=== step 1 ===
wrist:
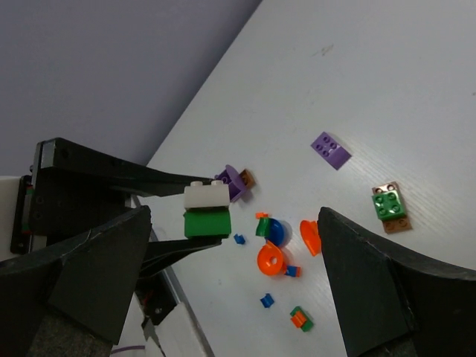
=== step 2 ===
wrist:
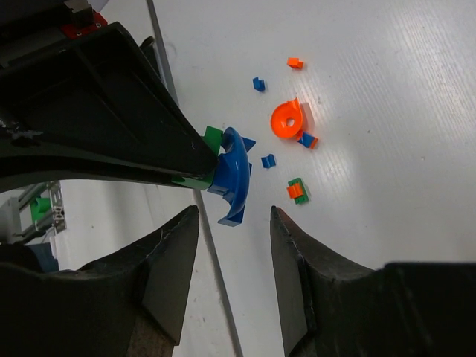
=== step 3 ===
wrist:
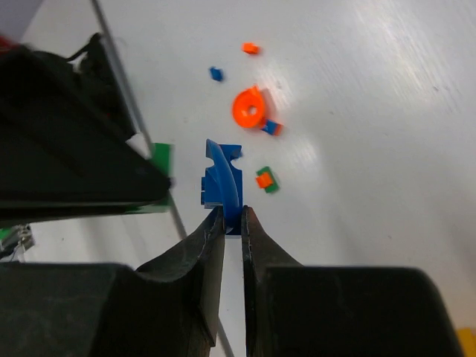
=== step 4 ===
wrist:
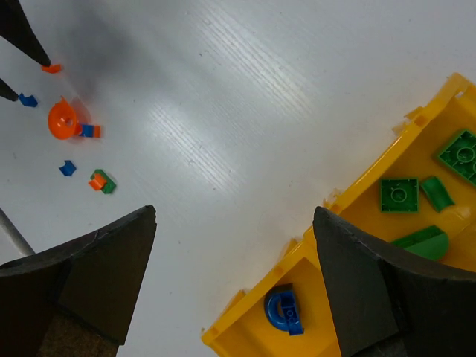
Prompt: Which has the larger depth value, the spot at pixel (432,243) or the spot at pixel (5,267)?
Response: Farther: the spot at pixel (432,243)

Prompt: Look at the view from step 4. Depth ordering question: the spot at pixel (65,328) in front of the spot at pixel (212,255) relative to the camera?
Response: yes

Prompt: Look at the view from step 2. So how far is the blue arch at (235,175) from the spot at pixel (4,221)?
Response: Around 106.1 centimeters.

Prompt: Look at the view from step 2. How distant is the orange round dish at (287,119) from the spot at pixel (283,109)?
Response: I'd say 1.3 centimeters.

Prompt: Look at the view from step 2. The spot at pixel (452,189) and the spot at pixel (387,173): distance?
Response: 6.2 centimeters or so.

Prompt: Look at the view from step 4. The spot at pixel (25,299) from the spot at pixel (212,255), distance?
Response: Looks like 29.4 centimeters.

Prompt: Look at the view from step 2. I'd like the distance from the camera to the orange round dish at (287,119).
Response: It's about 38.7 centimeters away.

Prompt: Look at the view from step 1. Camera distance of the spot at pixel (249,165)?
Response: That's 55.9 centimeters.

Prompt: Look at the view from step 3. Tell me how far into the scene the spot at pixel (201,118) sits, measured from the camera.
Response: About 43.3 centimeters from the camera.

